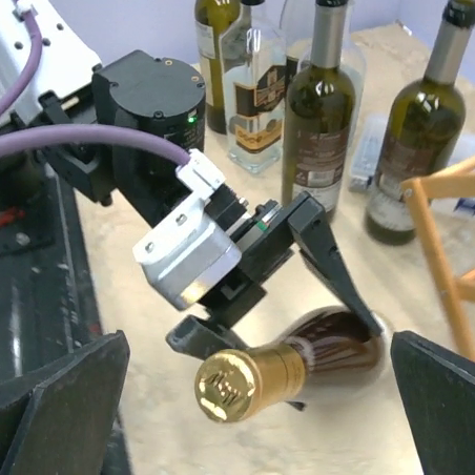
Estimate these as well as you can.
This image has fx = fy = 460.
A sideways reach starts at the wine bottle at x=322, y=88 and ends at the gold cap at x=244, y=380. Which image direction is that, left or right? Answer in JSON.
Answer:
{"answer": "left"}
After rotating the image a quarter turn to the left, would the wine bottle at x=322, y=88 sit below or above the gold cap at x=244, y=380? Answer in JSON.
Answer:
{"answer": "above"}
